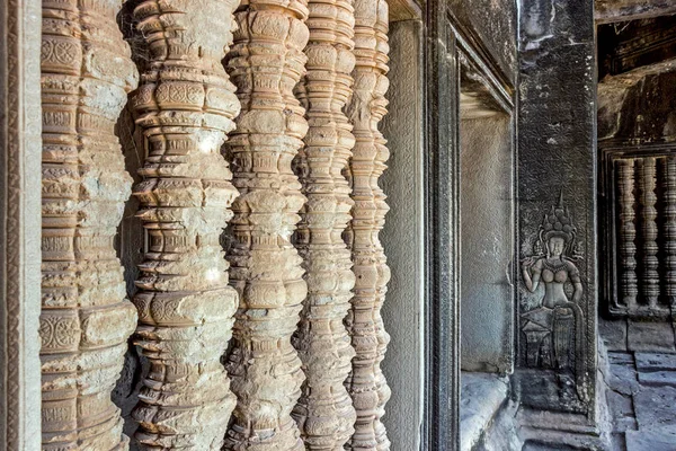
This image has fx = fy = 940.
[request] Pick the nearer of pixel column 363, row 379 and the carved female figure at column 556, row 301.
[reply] pixel column 363, row 379
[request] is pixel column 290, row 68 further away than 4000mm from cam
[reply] No
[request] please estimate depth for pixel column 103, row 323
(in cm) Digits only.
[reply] 225.6
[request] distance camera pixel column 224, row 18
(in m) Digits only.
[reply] 2.423
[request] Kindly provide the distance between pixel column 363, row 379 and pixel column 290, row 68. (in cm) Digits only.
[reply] 97.5
